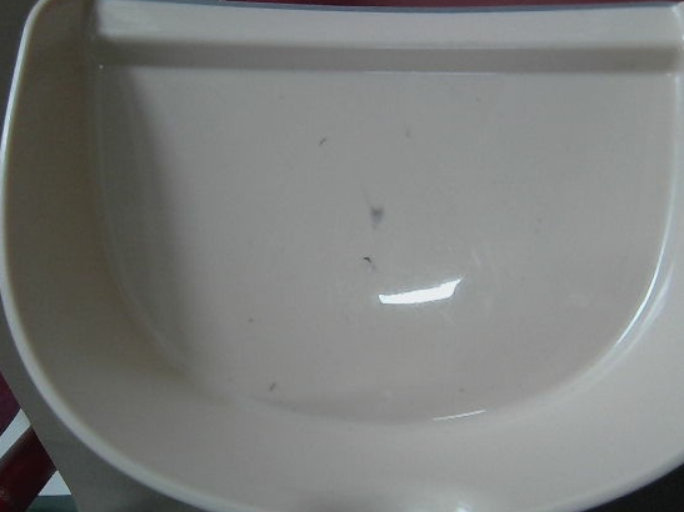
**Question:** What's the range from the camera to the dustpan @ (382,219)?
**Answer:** 212 millimetres

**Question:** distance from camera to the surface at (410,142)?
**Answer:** 214 millimetres

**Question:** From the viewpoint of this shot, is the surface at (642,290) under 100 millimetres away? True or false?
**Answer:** false

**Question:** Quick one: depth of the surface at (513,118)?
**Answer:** 214 millimetres

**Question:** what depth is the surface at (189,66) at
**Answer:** 214 millimetres

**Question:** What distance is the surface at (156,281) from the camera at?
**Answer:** 211 millimetres

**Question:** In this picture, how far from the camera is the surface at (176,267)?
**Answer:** 212 millimetres

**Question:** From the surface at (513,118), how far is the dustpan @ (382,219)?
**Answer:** 62 millimetres

